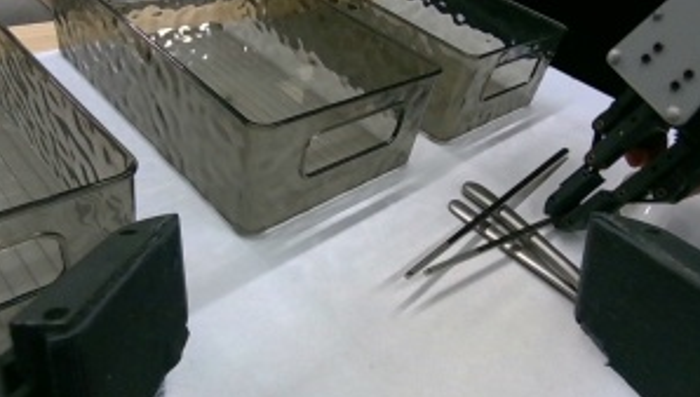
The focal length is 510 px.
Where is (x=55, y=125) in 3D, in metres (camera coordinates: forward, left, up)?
(0.260, 0.152, 0.038)

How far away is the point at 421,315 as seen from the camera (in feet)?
0.892

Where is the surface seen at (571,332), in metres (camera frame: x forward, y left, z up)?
(0.284, -0.123, -0.075)

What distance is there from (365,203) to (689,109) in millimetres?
186

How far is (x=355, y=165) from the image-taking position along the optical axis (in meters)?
0.325

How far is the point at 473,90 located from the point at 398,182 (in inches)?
3.75

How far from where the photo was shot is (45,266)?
0.806 feet

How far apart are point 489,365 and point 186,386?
0.146 meters

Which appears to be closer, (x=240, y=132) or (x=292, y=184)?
(x=240, y=132)

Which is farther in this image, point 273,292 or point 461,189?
point 461,189

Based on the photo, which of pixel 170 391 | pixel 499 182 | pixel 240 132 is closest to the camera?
pixel 170 391

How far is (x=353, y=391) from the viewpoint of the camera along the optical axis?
0.231 m

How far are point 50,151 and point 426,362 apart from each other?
0.234 meters

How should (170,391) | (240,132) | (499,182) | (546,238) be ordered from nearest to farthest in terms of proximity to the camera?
(170,391)
(240,132)
(546,238)
(499,182)

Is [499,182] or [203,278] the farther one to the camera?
[499,182]

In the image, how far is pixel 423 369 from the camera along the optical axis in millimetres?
247

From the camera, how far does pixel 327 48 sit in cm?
40.3

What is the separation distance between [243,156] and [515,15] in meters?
0.344

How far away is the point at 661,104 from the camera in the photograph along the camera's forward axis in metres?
0.269

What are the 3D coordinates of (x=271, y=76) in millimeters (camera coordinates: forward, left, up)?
(434, 67, 104)

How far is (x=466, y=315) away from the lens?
0.278 metres

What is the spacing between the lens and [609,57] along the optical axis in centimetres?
28.4
